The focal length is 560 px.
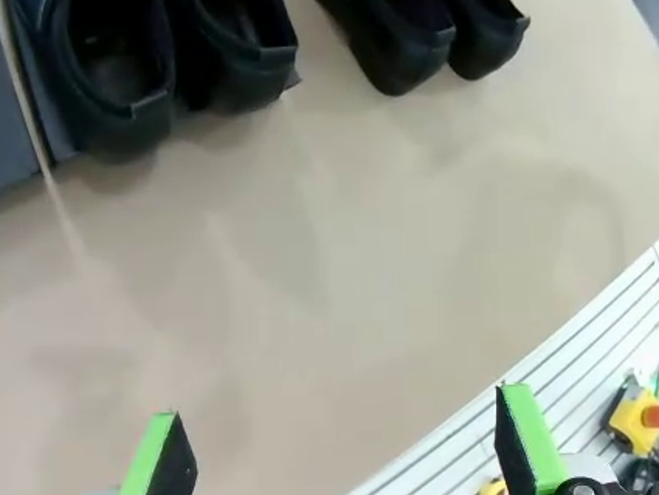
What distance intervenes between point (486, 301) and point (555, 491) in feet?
1.567

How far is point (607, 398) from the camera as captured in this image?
2.505 feet

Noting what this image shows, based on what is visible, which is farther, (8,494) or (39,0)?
(8,494)

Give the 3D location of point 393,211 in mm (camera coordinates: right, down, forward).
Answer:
(61, -35, 541)

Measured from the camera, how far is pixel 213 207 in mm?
478

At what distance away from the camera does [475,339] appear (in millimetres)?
544

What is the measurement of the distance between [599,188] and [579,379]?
0.285 meters

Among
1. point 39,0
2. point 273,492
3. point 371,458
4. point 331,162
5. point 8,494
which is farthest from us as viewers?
point 331,162

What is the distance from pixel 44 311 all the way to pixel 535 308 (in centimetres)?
48.4

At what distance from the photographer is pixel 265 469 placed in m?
0.444

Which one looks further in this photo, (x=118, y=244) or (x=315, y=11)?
(x=315, y=11)

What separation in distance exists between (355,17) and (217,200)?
230 mm

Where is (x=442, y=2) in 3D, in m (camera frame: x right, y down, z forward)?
(0.111, -0.243, 0.513)

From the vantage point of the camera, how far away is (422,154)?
1.866 feet

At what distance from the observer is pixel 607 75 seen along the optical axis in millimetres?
721

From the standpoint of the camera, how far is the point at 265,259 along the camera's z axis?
0.485 metres

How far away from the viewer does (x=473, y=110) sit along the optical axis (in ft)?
1.993

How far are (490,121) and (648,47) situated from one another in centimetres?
43.2

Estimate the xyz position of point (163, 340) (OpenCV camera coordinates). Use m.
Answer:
(-0.135, 0.075, 0.439)

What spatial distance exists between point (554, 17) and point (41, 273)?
712 millimetres

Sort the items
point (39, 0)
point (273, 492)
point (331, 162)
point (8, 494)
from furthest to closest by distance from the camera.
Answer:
point (331, 162) > point (273, 492) > point (8, 494) > point (39, 0)

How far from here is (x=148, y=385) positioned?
426 millimetres

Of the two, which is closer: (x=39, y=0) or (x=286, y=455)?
(x=39, y=0)
